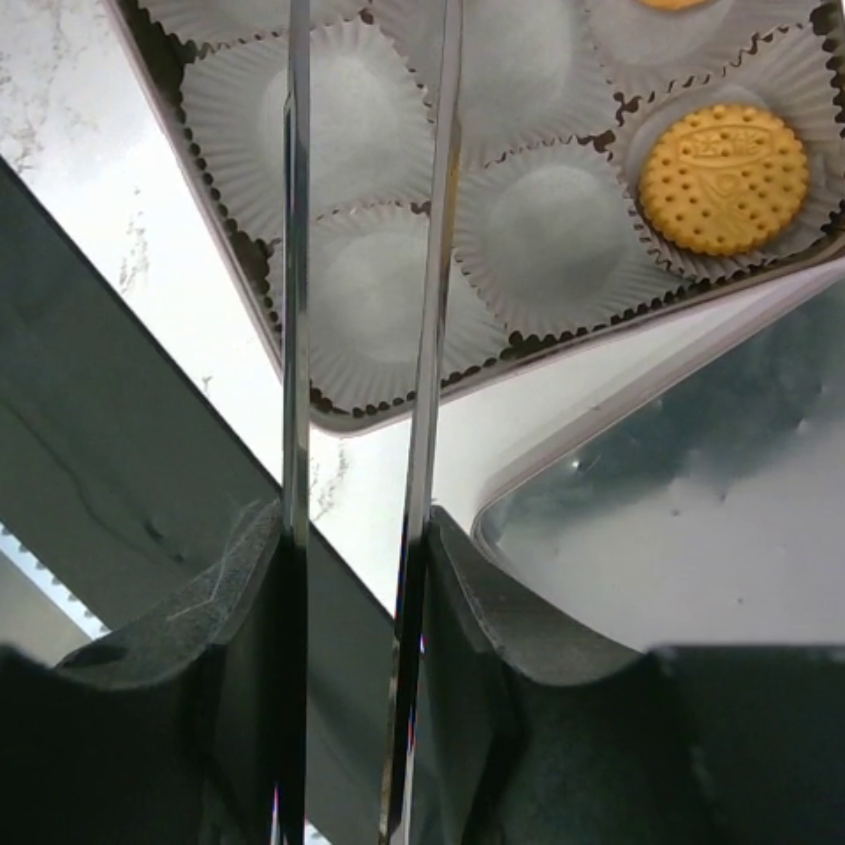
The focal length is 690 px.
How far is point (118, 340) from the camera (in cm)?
27.6
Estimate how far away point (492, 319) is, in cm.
22.6
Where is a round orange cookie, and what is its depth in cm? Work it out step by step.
Pixel: (724, 176)
Endpoints: (667, 237), (783, 121)
Apparent size = sqrt((783 - 667)**2 + (237 - 121)**2) = 164 px
True size ~ 4.8 cm
Distance = focal length * true size / apparent size = 690 * 4.8 / 164 = 20.2 cm
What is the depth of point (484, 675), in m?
0.06
